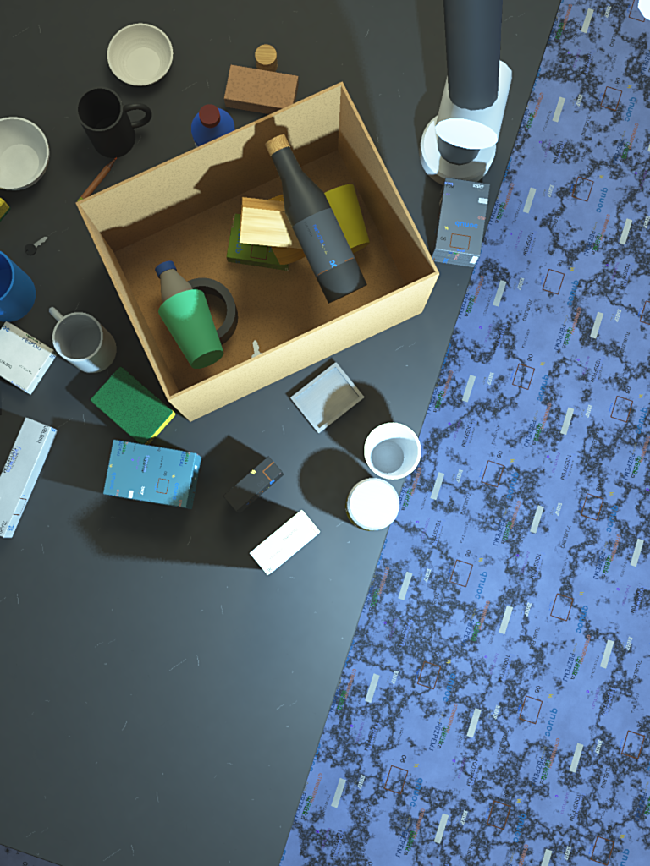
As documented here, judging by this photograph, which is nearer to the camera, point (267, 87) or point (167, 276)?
point (167, 276)

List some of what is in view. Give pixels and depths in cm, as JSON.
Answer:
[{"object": "box", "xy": [284, 542], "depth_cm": 127.3}, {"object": "bowl", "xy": [21, 153], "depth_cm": 152.5}]

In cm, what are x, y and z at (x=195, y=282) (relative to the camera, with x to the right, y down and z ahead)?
(-19.7, -23.0, 145.5)

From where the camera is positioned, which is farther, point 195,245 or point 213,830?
point 195,245

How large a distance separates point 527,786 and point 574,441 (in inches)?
31.00

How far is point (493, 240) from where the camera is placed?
2.285 meters

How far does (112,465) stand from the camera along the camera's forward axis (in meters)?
1.403

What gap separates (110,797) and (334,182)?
1003 millimetres

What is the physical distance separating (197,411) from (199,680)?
15.90 inches

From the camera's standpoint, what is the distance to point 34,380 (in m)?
1.466

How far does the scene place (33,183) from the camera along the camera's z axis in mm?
1485

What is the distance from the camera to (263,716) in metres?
1.432

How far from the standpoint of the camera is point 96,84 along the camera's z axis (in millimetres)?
1543

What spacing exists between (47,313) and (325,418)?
0.465 m

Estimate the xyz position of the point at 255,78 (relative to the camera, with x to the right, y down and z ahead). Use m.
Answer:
(-0.110, -0.562, 1.514)

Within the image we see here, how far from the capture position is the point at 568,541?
86.81 inches

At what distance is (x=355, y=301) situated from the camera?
4.928 feet
